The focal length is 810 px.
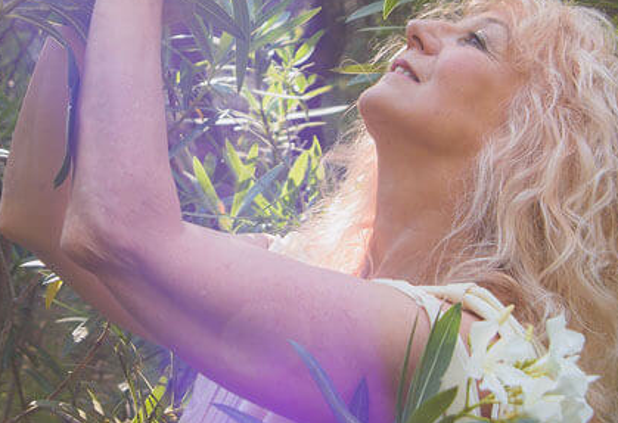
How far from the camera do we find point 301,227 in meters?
1.62

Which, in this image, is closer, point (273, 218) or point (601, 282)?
point (601, 282)

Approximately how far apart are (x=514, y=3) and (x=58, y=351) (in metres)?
1.64

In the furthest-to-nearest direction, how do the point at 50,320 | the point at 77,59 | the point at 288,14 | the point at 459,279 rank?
1. the point at 50,320
2. the point at 288,14
3. the point at 459,279
4. the point at 77,59

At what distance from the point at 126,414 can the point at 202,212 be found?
0.45m

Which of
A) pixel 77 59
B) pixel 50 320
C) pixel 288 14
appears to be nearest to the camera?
pixel 77 59

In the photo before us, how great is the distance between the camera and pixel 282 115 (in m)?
1.94

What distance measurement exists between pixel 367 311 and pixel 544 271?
35cm

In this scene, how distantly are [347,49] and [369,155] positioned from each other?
1.12 metres

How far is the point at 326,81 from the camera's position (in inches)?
103

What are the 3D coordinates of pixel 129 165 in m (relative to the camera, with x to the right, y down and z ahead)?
(-0.17, -0.04, 0.76)

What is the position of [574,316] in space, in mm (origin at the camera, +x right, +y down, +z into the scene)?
(338, 135, 1118)

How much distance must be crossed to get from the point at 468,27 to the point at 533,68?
0.38 ft

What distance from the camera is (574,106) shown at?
1.26 meters

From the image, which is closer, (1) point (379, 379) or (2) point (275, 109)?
(1) point (379, 379)

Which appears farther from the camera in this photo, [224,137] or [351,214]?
[224,137]

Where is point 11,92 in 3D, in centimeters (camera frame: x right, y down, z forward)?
(-69, -28, 181)

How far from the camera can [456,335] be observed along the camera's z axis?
0.71 metres

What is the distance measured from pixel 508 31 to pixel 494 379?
73 cm

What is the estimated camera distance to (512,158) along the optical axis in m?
1.19

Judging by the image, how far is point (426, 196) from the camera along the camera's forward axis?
3.95ft

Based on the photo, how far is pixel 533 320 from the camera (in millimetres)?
1089

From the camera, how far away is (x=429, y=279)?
118 centimetres
